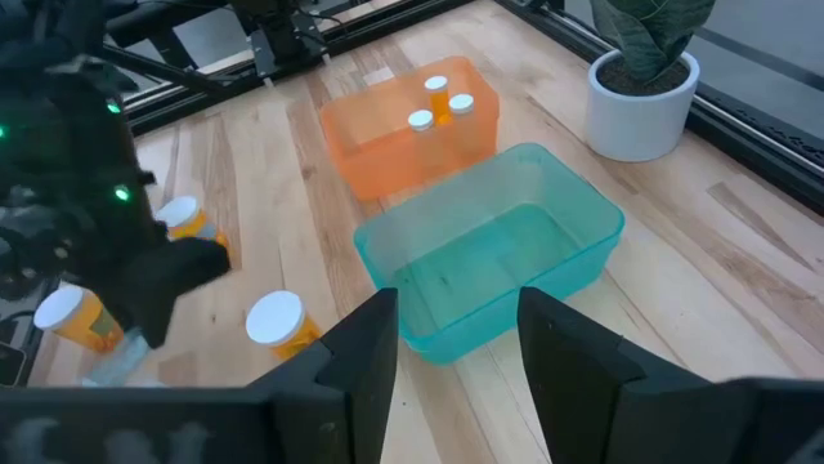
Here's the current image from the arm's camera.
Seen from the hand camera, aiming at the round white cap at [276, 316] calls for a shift down.
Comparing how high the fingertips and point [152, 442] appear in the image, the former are higher.
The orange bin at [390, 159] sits 353mm from the gripper's fingertips.
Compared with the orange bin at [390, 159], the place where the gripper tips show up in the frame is lower.
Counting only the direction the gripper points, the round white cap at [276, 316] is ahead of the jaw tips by 179mm.
